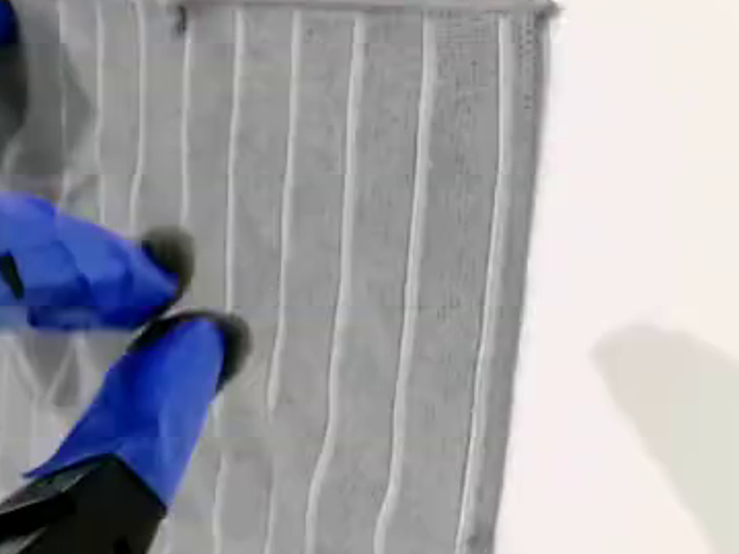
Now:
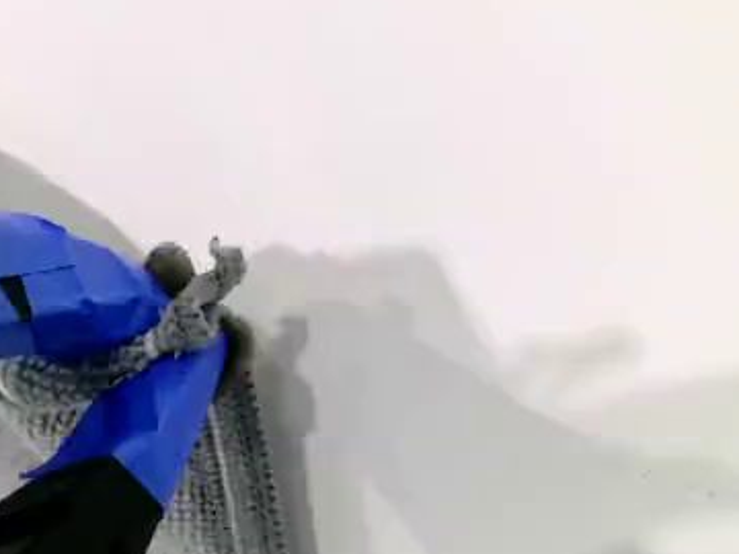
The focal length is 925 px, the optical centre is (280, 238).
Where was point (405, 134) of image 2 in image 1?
[646, 63]
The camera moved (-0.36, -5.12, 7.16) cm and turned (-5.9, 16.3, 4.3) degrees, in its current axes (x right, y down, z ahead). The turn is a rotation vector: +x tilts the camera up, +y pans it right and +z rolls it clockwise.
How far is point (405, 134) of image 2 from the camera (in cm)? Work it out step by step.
Match in image 1: (646, 63)
Lens distortion: small
Corrected for the turn = (646, 63) rotated by (5.9, -16.3, -4.3) degrees = (354, -40)
Parallax in y = -40 - 134 = -174 px
Pixels from centre = -40 - 238 = -278 px
Depth = (focal length * move down - pixels from centre * move ahead) / parallax = (925 * (-5.12) - (-278) * 7.16) / (-174) = (-4736 - (-1990.48)) / (-174) = -2745.52 / (-174) = 15.8 cm
